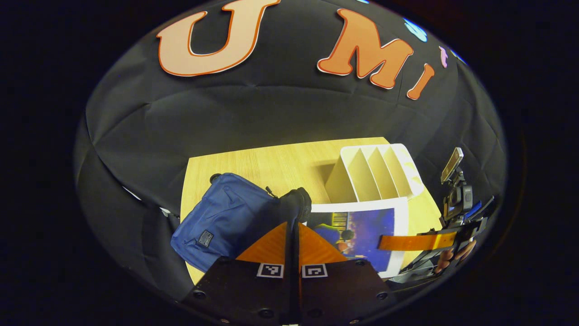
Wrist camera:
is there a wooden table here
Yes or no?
Yes.
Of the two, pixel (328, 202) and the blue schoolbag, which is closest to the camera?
the blue schoolbag
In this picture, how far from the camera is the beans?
I can't spot any beans.
